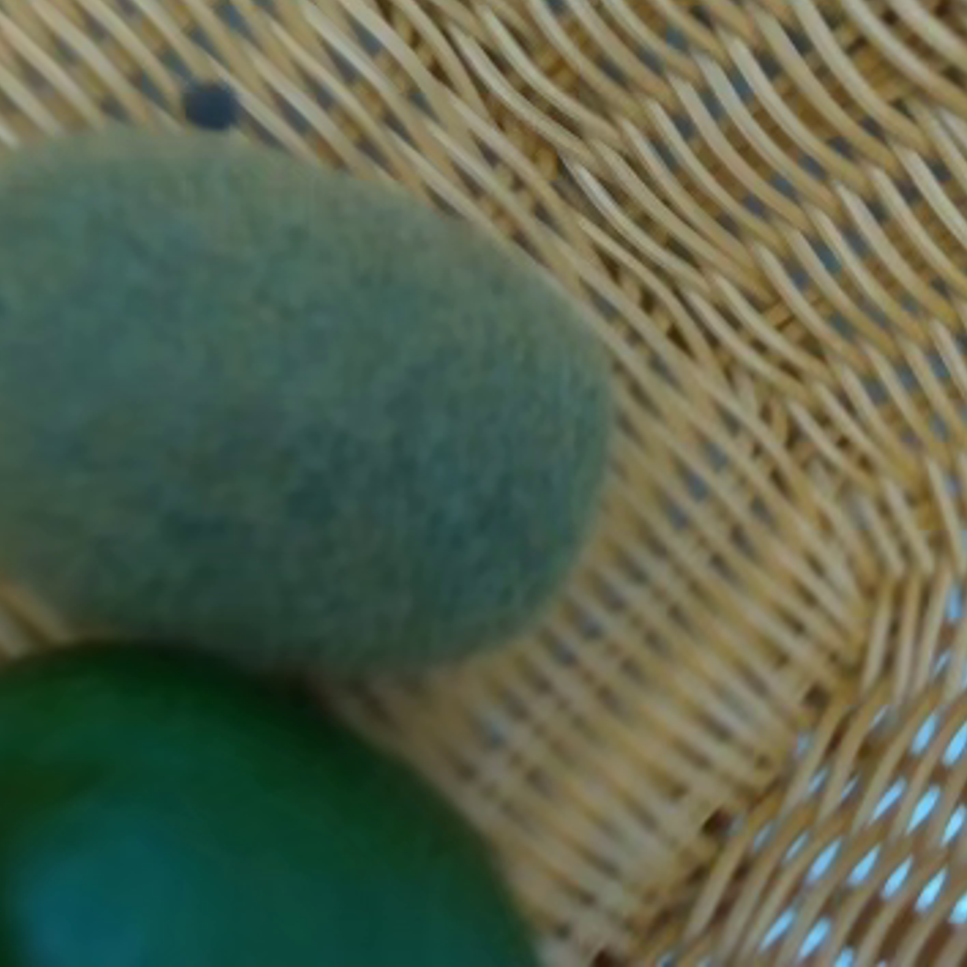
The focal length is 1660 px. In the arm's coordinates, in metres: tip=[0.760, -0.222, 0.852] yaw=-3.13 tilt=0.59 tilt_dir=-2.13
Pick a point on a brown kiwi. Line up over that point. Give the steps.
Brown kiwi: pixel (266, 397)
Going straight down, the gripper lands at: (184, 670)
Offset right in the image ≈ 0.005 m
Offset up in the image ≈ 0.026 m
Image right, in the arm's axes = (cos(yaw), sin(yaw)) = (cos(-3.13), sin(-3.13)) = (-1.000, -0.012)
Image up, in the arm's axes = (-sin(yaw), cos(yaw)) = (0.012, -1.000)
Move = offset right × image right + offset up × image up = 0.005 × (-1.000, -0.012) + 0.026 × (0.012, -1.000) = (-0.005, -0.026) m
Goal = tip + move = (0.760, -0.222) + (-0.005, -0.026) = (0.755, -0.248) m
Length of the move = √((-0.005)² + (-0.026)²) = 0.026 m
Lined up to begin with (within 0.02 m)? 0.026 ≥ 0.02, so no
